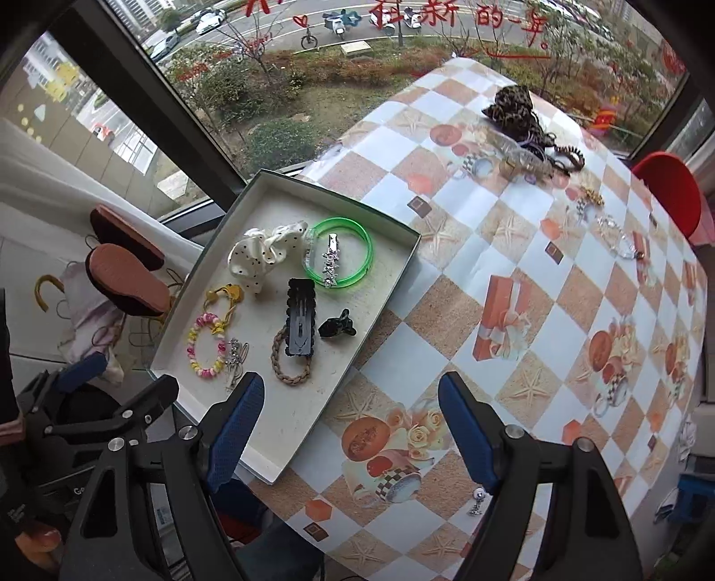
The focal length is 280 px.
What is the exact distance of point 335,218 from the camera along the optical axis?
0.944 feet

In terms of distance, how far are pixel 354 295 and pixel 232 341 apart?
0.146 meters

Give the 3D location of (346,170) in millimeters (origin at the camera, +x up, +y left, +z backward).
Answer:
(171, 4, -320)

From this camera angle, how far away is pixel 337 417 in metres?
0.265

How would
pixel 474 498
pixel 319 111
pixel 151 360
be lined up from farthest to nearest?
pixel 319 111 > pixel 151 360 > pixel 474 498

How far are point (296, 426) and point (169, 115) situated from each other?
2.120 ft

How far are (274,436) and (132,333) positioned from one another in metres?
0.833

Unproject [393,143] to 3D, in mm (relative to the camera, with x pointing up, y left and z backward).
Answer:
(217, -57, -321)

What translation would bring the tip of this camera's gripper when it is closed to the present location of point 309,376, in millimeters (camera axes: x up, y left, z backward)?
(-37, 42, -144)

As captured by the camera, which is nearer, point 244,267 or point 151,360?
point 244,267

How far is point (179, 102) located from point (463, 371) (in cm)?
75.5

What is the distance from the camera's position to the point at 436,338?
0.267 metres

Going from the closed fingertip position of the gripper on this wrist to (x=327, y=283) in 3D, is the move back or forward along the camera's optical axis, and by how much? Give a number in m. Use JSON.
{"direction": "forward", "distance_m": 0.139}

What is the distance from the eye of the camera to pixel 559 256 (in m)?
0.262

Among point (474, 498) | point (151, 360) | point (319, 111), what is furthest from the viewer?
point (319, 111)

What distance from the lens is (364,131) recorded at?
33.2cm

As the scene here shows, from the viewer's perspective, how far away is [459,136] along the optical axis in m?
0.312

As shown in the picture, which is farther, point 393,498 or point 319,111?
point 319,111

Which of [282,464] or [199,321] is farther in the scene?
[199,321]

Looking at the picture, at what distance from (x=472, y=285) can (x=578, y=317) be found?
14.9 cm

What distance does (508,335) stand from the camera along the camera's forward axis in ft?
0.837

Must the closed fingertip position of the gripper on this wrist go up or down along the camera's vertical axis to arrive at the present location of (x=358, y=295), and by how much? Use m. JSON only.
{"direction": "up", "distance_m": 0.046}

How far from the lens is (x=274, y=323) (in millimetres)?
288

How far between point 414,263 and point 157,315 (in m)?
0.564

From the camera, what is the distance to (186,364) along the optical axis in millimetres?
296

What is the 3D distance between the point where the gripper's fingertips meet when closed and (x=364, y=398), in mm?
149

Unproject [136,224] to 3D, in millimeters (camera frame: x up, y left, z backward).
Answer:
(204, 540, -515)
